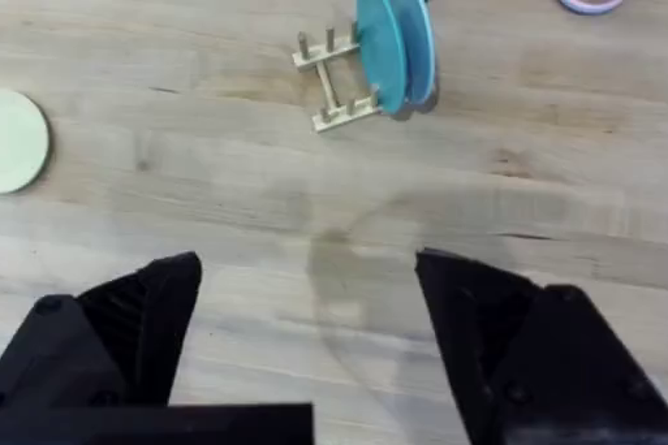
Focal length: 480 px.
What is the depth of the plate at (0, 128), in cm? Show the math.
Real span ≈ 11.6 cm
Endpoints: (0, 89), (0, 193)
Span in pixels = 193 − 89 = 104 px
Depth = focal length × real span / span in pixels = 480 × 11.6 / 104 = 53.5 cm
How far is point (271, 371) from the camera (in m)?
0.503
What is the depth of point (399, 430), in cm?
49.1
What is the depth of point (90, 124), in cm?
52.0
